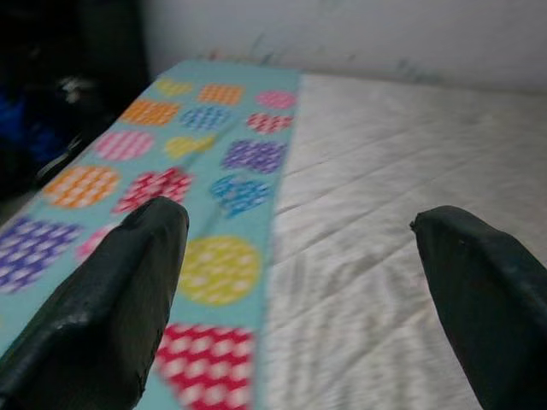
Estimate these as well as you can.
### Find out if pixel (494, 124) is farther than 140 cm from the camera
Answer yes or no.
no

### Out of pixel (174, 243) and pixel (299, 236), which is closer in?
Of the two, pixel (174, 243) and pixel (299, 236), the one nearest the camera is pixel (174, 243).

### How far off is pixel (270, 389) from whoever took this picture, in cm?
Pixel (270, 389) has a depth from the camera of 41.3 cm.

